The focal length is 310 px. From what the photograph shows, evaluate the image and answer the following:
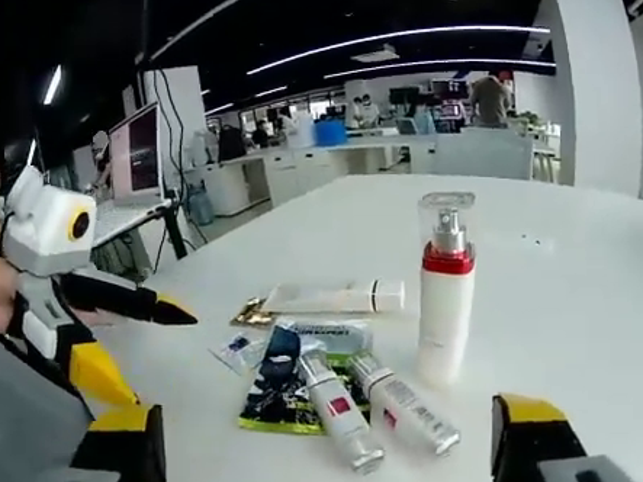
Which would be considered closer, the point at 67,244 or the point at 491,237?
the point at 67,244

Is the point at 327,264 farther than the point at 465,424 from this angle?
Yes

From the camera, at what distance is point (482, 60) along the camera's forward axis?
437.4 cm

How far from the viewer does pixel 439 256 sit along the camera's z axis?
200 mm

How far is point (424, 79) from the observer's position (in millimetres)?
4900

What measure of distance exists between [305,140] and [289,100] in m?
3.144

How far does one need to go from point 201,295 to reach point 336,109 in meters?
5.715

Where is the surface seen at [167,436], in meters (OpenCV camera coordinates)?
(-0.148, 0.181, 0.219)

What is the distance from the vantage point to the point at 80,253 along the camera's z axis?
19.6 centimetres

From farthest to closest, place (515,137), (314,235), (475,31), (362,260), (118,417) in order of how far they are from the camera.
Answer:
(475,31), (515,137), (314,235), (362,260), (118,417)

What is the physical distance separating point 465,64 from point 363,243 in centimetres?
585.6

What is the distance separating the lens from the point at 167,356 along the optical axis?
337 mm

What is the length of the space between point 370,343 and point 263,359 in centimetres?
11.8

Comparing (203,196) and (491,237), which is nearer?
(491,237)

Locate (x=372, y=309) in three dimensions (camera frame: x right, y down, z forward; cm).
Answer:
(6.1, 8.2, 35.7)

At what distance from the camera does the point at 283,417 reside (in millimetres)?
232

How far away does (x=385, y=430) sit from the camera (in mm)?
206

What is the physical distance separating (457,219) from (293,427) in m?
0.208

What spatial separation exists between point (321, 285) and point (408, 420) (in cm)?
27.7

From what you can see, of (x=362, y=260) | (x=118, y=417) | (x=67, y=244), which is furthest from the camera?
(x=362, y=260)

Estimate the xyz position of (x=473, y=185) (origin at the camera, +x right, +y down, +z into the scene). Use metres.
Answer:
(0.487, -0.189, 0.888)

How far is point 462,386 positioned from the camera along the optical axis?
23.1 centimetres

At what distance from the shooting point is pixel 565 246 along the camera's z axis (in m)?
0.428
